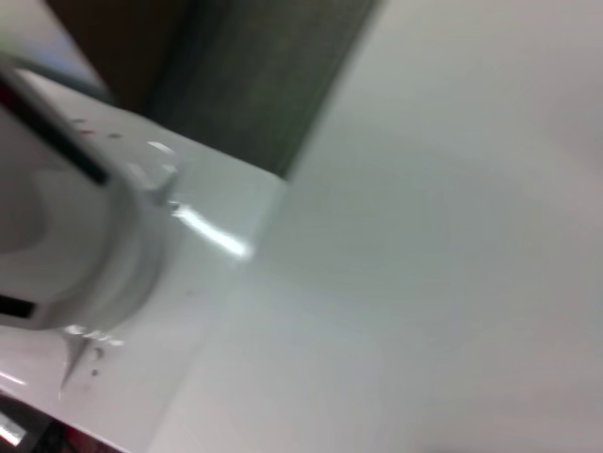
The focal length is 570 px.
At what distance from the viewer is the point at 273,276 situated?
0.224 meters

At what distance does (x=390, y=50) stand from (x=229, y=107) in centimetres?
89.8

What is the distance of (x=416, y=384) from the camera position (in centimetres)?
21.1

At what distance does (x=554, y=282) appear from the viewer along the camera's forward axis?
21.6cm

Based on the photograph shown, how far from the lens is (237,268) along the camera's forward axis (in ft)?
0.743

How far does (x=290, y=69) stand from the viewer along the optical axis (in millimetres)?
1110

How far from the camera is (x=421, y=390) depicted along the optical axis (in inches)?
8.28

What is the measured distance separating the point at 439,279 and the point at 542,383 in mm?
51

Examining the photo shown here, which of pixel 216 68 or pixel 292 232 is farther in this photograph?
pixel 216 68

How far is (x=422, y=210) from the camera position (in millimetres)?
227

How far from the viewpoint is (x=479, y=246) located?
0.727 feet

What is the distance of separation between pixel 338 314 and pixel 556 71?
13.4 centimetres

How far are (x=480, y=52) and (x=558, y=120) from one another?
0.140 feet

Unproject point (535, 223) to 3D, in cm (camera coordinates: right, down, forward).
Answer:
(8.8, -0.2, 22.2)

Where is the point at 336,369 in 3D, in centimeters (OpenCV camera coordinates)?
(1.1, 5.2, 21.4)

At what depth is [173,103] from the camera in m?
1.114

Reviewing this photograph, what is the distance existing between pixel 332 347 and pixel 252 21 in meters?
1.039

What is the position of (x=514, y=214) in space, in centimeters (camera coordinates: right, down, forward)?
(8.1, -0.6, 22.4)

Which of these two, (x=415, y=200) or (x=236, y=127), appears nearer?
(x=415, y=200)

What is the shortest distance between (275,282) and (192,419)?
5.9 cm
